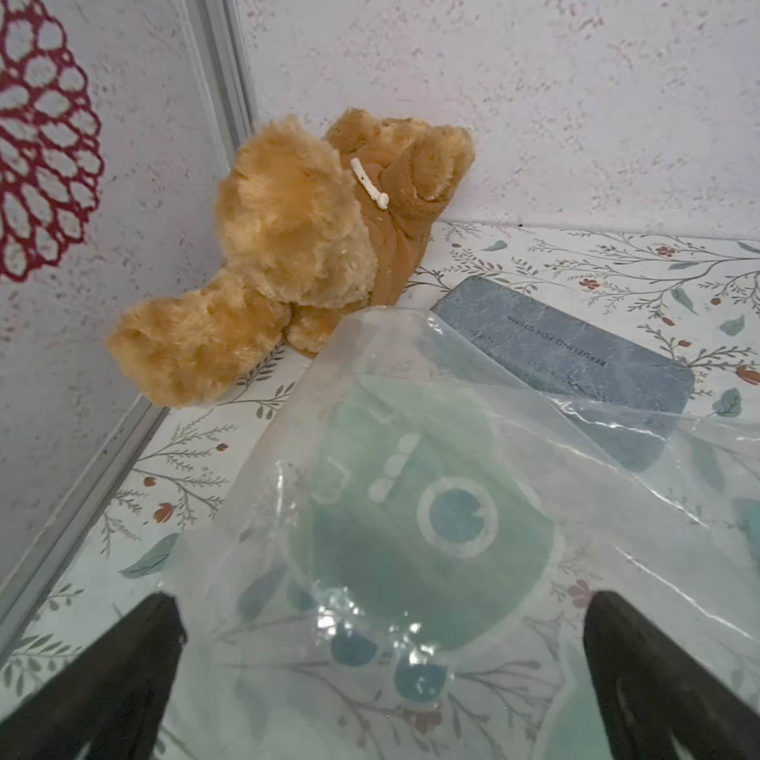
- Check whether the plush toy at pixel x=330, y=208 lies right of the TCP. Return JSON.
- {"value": false}
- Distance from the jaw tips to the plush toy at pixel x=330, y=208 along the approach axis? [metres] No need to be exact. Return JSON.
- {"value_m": 0.12}
